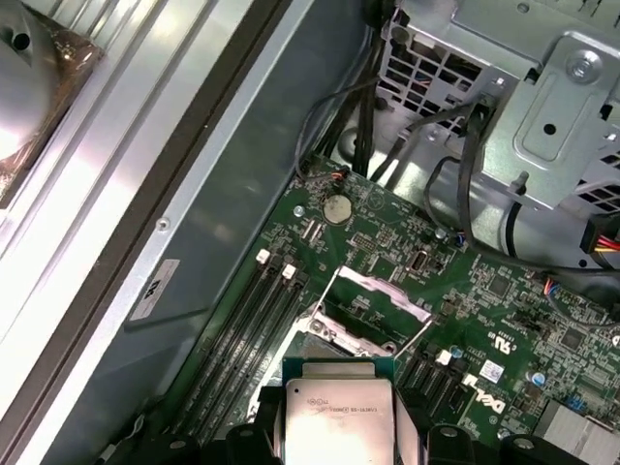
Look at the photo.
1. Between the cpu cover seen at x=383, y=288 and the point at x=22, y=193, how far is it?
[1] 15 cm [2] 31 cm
2
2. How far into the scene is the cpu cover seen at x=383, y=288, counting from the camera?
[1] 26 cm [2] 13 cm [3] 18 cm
1
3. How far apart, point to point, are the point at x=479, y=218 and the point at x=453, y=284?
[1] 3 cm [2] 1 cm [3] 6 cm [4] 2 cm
3
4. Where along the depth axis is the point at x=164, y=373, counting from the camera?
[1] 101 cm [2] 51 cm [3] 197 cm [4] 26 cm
4
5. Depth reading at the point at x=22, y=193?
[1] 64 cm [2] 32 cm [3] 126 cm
2
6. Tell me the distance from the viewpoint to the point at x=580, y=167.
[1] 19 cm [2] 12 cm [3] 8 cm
1
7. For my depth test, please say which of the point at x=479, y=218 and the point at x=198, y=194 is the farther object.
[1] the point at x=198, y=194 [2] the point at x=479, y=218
2
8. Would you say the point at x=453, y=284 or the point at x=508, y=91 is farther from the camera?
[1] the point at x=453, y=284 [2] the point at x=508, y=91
1
